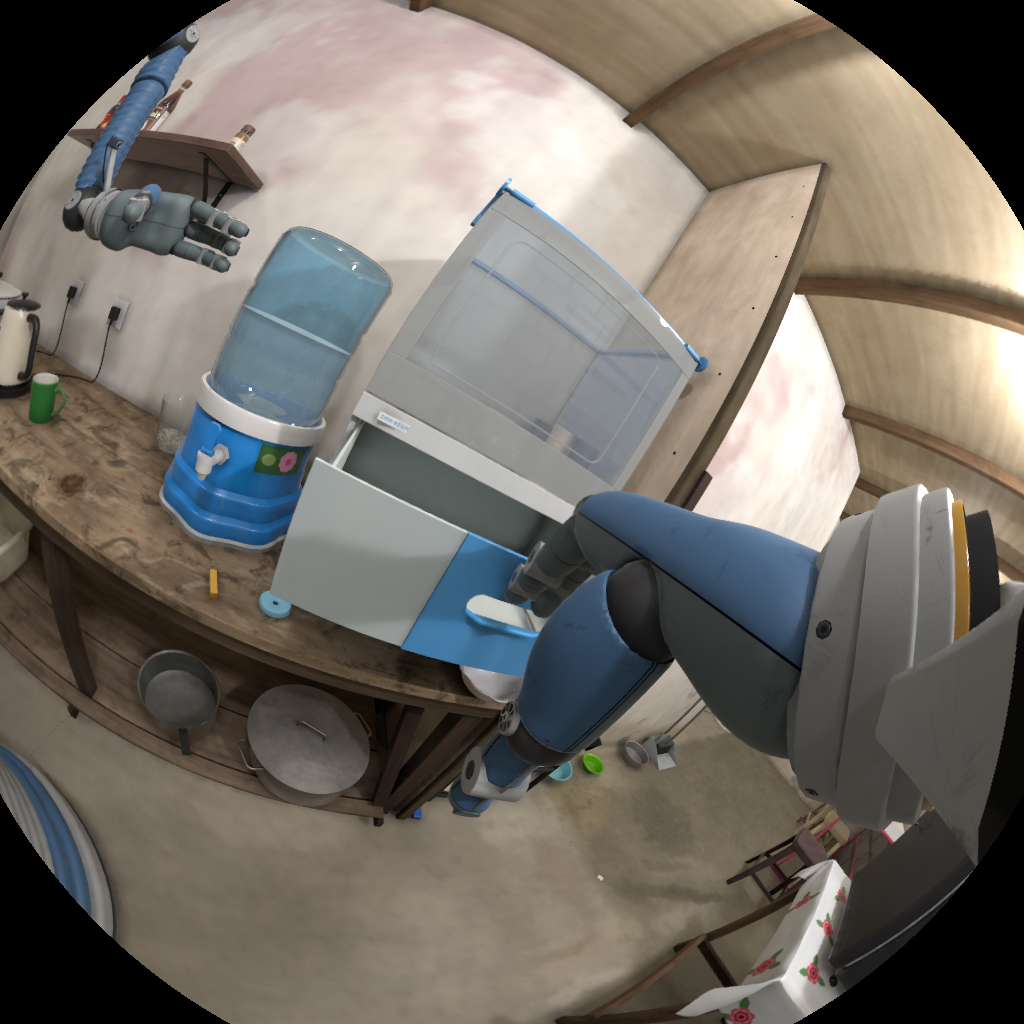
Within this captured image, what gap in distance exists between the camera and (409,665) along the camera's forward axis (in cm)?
56.3

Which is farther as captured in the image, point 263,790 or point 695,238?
point 695,238

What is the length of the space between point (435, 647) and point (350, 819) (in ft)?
3.31

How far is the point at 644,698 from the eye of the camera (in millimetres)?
1628

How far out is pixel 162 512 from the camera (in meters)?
0.43

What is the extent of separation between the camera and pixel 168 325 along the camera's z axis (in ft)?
1.75

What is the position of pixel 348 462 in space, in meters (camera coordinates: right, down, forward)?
(-0.300, -0.091, 0.594)

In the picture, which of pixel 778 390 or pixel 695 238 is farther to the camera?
pixel 778 390

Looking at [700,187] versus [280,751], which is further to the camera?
[700,187]

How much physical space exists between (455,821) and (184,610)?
1.16m

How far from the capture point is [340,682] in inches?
19.94

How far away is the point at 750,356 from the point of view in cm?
50.3

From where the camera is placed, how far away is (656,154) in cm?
69.1

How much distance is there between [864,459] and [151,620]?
3753mm

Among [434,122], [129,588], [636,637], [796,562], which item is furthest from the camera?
[434,122]

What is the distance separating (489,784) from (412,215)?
106.2cm

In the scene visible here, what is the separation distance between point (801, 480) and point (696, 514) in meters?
1.86

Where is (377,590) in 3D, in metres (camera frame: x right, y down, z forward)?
(-0.121, 0.071, 0.297)

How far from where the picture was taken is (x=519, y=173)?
0.66 m

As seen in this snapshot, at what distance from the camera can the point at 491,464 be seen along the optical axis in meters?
0.52

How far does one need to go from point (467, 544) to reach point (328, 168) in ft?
3.44

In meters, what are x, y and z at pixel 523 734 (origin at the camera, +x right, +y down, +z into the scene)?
(0.005, 0.092, 0.125)

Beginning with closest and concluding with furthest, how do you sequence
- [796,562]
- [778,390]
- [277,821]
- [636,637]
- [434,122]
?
[796,562] < [636,637] < [434,122] < [277,821] < [778,390]
